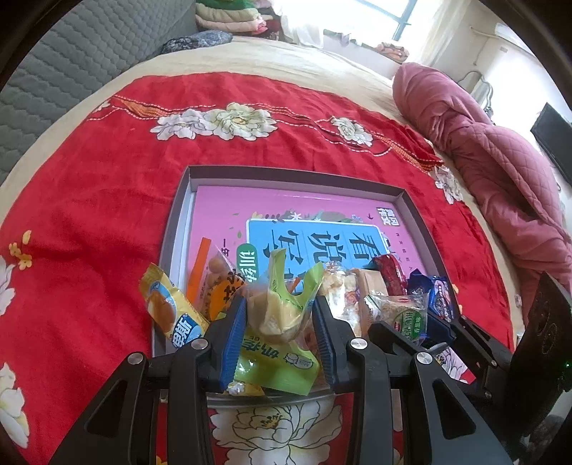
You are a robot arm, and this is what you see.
[INFO] true distance the point at (x=315, y=216) to the point at (x=125, y=216): 21.0 cm
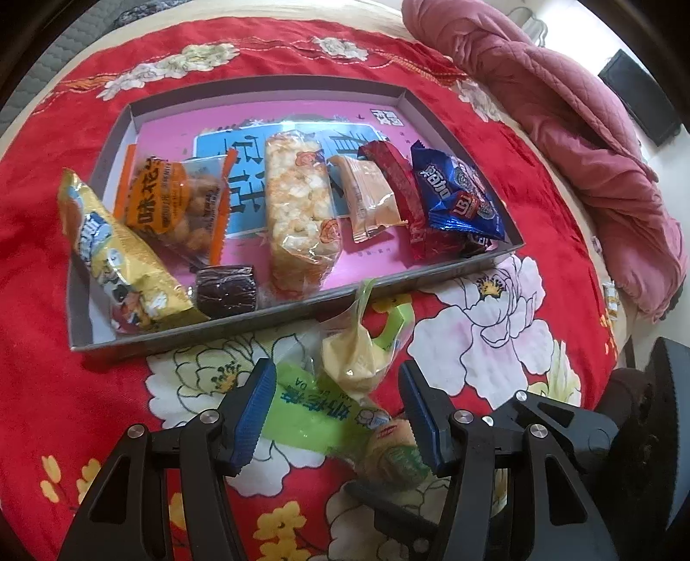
[INFO] true distance the point at (x=180, y=168) to the point at (x=450, y=310): 18.1 cm
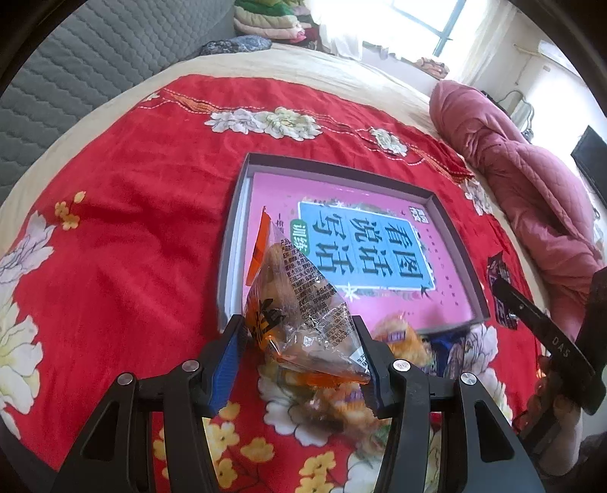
[INFO] true distance the point at (x=180, y=163) to the point at (x=400, y=76): 231.0 cm
